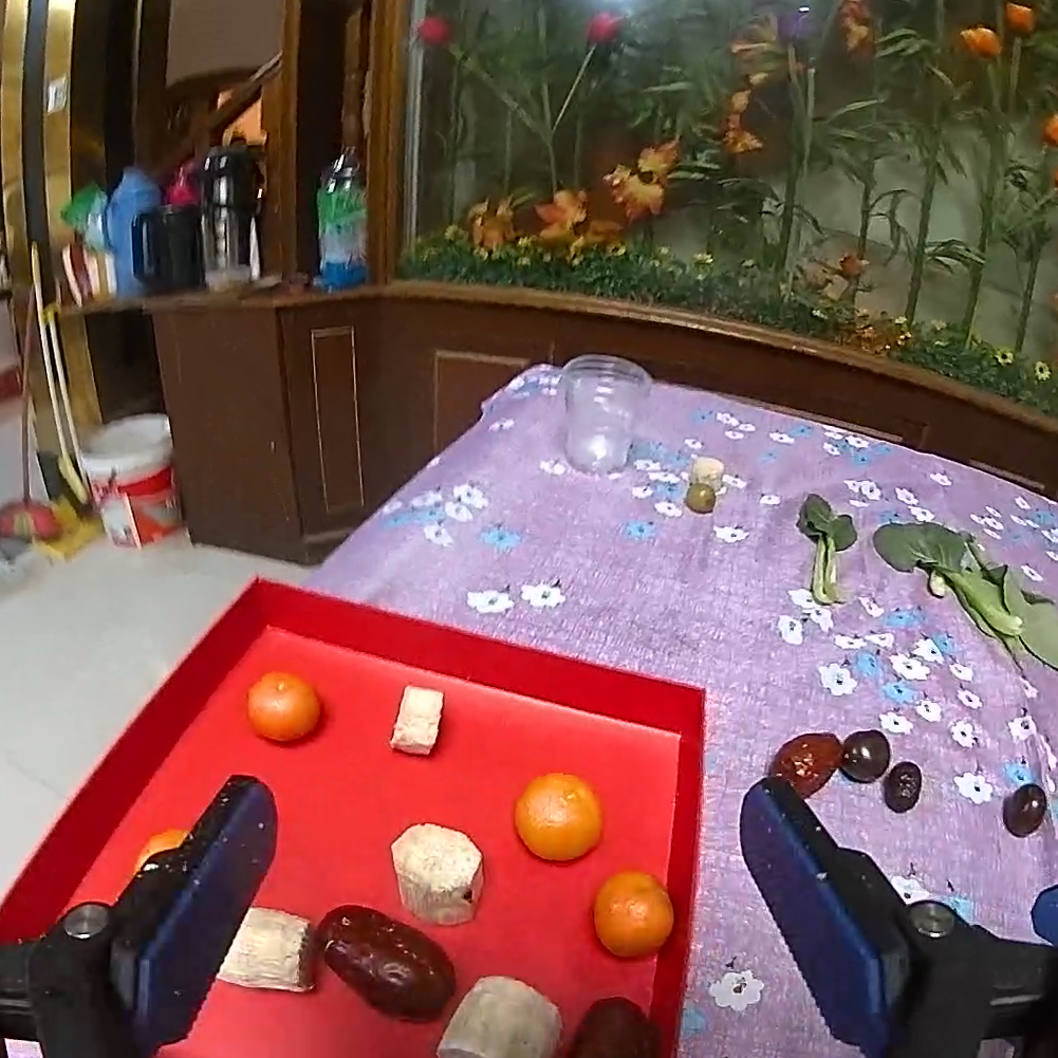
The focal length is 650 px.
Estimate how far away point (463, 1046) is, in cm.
16.0
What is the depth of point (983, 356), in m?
1.118
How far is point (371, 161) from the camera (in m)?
1.192
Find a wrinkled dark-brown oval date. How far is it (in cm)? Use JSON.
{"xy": [381, 958], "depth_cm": 18.6}
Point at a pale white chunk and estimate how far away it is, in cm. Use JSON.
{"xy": [498, 1044], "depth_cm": 16.0}
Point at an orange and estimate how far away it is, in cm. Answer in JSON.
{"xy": [556, 815], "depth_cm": 24.1}
